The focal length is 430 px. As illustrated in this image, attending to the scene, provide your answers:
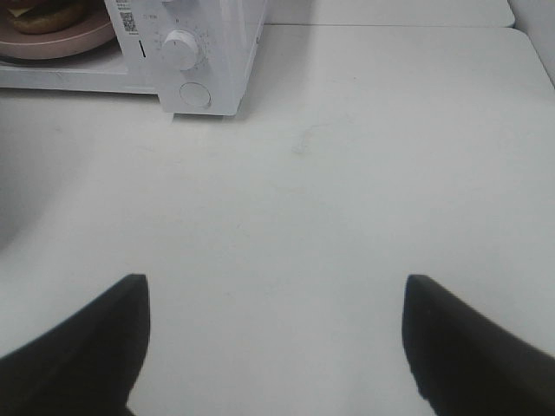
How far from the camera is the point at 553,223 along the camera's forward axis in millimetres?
421

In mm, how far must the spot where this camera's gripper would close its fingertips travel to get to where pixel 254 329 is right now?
256

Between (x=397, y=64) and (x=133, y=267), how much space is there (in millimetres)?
442

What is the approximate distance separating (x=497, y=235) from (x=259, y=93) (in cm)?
33.4

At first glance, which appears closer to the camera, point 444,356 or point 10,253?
point 444,356

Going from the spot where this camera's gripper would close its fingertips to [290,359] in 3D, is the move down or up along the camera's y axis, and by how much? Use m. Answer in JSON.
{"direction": "down", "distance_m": 0.102}

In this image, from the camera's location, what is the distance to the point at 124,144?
1.718 ft

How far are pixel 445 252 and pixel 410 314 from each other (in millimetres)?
312

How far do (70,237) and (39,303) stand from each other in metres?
0.07

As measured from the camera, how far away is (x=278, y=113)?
0.55 m

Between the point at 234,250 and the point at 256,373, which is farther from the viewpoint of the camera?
the point at 234,250

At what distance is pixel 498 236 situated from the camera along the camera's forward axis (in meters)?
0.41

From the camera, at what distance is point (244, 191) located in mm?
465

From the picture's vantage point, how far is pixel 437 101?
1.813 ft

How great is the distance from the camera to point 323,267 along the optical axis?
399 mm

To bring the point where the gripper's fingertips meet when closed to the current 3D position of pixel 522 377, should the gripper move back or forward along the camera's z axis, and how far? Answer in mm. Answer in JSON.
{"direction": "back", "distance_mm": 49}

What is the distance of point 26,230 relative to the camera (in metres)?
0.44

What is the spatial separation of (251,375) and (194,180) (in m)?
0.22

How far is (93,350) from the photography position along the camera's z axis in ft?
0.27

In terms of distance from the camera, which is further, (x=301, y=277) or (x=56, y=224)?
(x=56, y=224)

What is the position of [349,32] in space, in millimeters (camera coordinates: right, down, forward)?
(110, -246, 673)

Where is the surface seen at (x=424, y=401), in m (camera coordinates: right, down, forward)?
(0.107, 0.154, 0.319)

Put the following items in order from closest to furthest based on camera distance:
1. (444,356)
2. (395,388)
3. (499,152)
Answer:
(444,356), (395,388), (499,152)

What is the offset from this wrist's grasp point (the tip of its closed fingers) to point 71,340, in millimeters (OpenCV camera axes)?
(-39, -4, -39)

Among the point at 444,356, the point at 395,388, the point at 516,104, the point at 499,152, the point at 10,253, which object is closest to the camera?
the point at 444,356

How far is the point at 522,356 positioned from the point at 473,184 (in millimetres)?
414

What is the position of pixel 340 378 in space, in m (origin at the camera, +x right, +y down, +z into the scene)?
(0.048, 0.143, 0.333)
